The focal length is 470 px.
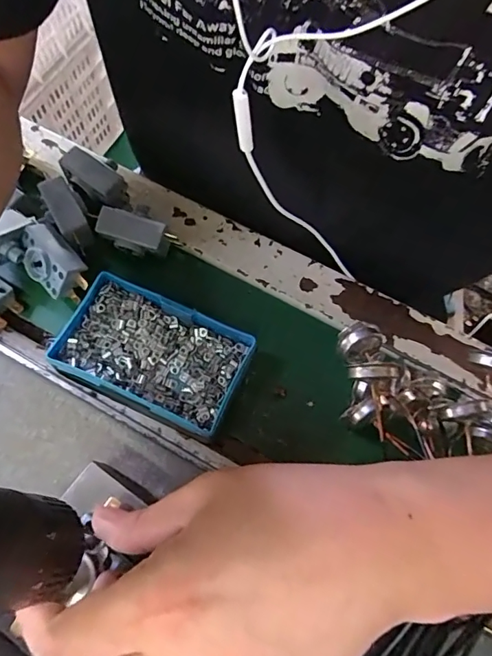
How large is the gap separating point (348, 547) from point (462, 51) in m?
0.20

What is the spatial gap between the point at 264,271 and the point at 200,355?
0.262 feet

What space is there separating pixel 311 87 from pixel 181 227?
13.9 cm

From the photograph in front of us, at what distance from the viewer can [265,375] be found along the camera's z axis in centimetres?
32.8

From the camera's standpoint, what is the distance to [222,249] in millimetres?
349

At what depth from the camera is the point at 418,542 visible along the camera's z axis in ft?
0.50

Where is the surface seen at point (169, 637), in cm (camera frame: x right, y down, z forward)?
(-2.4, 9.7, 14.7)

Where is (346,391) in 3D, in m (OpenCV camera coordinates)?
(0.067, 0.042, 0.313)

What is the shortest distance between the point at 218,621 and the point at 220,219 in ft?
0.89

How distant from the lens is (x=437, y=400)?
292 mm

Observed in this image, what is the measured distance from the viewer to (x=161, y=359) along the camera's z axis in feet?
1.03

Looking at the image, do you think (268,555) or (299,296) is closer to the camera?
(268,555)

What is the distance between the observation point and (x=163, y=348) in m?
0.32

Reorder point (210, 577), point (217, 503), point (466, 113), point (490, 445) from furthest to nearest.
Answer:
point (490, 445) > point (466, 113) > point (217, 503) > point (210, 577)

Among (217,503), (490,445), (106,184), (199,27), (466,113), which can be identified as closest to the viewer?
(217,503)

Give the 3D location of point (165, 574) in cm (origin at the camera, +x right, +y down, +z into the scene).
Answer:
(-2.6, 7.9, 15.2)

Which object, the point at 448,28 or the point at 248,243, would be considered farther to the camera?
the point at 248,243

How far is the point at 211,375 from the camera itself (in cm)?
30.8

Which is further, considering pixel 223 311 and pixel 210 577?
pixel 223 311

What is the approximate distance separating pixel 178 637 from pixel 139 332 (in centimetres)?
19.9

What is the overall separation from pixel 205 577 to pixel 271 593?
22 mm

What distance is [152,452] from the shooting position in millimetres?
270

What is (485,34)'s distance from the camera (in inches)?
7.42
